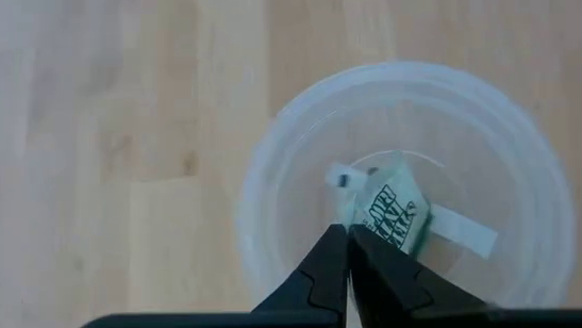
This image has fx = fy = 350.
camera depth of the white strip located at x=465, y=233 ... 6.0 inches
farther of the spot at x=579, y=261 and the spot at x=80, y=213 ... the spot at x=80, y=213
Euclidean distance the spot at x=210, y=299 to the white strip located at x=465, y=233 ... 5.4 inches
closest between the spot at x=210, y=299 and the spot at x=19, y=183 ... the spot at x=210, y=299
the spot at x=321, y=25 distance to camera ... 7.7 inches
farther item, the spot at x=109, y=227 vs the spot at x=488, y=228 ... the spot at x=109, y=227
